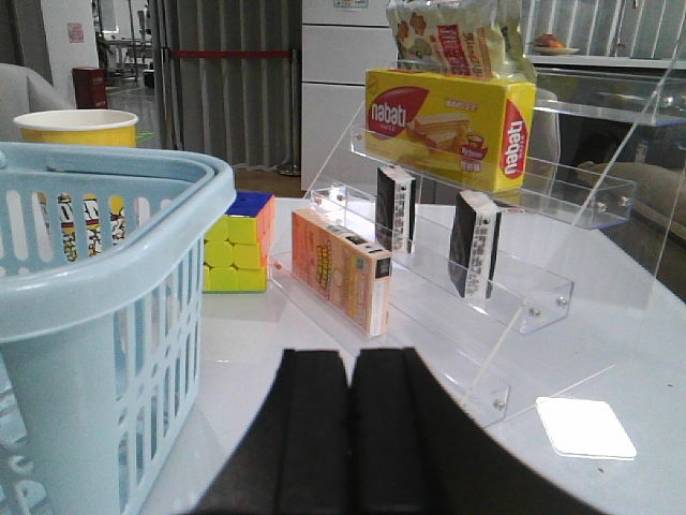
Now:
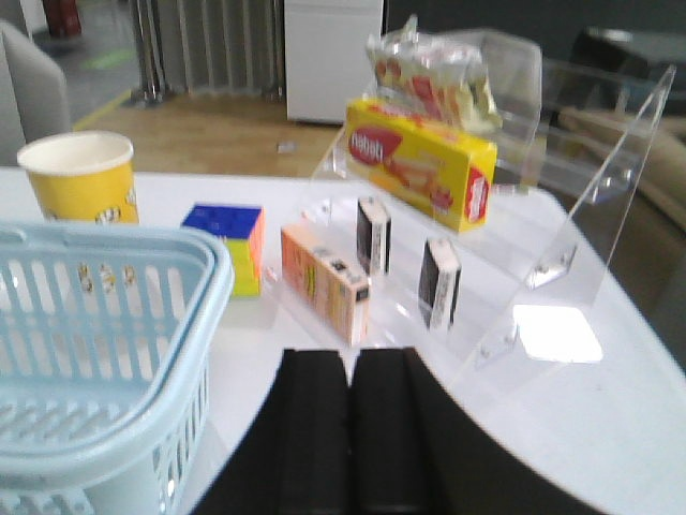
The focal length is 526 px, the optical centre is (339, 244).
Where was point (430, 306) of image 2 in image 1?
[465, 266]
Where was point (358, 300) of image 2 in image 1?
[378, 276]
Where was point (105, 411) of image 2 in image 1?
hidden
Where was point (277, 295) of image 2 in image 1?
[285, 289]
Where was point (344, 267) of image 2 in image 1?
[362, 242]
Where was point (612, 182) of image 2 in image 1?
[675, 103]
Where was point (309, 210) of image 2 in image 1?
[322, 198]
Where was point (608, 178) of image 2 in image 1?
[670, 97]
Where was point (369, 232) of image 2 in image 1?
[390, 196]
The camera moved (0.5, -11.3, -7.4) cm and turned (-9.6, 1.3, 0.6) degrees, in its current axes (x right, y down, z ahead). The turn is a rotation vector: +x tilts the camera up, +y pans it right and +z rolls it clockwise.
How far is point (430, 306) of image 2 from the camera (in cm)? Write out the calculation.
Same point in image 1: (465, 266)
Lens distortion: small
Corrected for the turn = (465, 266) rotated by (9.6, -1.3, -0.6) degrees = (453, 176)
Shift in y = 176 - 306 = -130 px
Pixels from centre = 176 - 244 = -68 px
Depth = (focal length × move down - pixels from centre × move ahead) / shift = (526 × (-11.3) - (-68) × (-7.4)) / (-130) = (-5943.8 - 503.2) / (-130) = -6447 / (-130) = 49.6 cm
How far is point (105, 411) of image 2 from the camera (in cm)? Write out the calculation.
Same point in image 1: hidden, so can't triangulate
Estimated depth ≈ 49.5 cm
